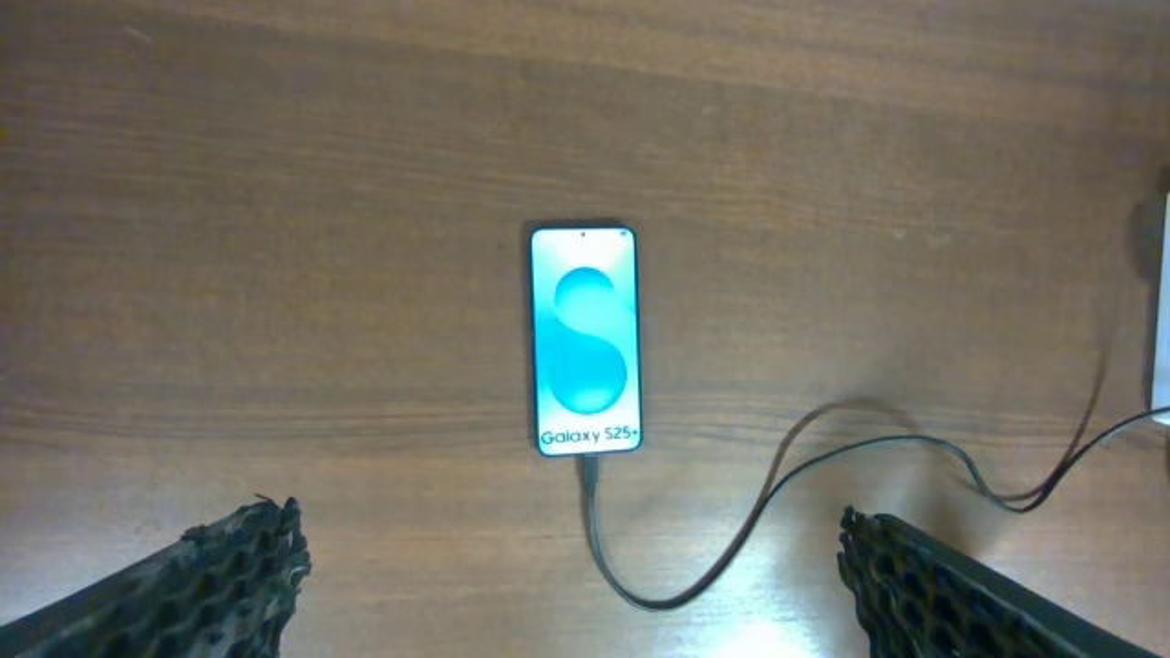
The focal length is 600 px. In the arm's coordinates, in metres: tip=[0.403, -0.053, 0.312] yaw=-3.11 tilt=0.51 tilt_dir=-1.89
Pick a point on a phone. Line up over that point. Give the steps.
Phone: at (587, 353)
Going straight down, the gripper lands at: (495, 385)
Error right in the picture ~ 0.063 m
Error up in the picture ~ 0.022 m
Picture right, in the arm's axes = (cos(yaw), sin(yaw)) = (cos(-3.11), sin(-3.11)) = (-1.000, -0.032)
Picture up, in the arm's axes = (-sin(yaw), cos(yaw)) = (0.032, -1.000)
Move = error right * picture right + error up * picture up = 0.063 * (-1.000, -0.032) + 0.022 * (0.032, -1.000) = (-0.062, -0.024) m
Goal = tip + move = (0.403, -0.053) + (-0.062, -0.024) = (0.341, -0.077) m
Distance to move = sqrt((-0.062)**2 + (-0.024)**2) = 0.066 m
Already lined up (within 0.02 m)? 0.066 >= 0.02, so no
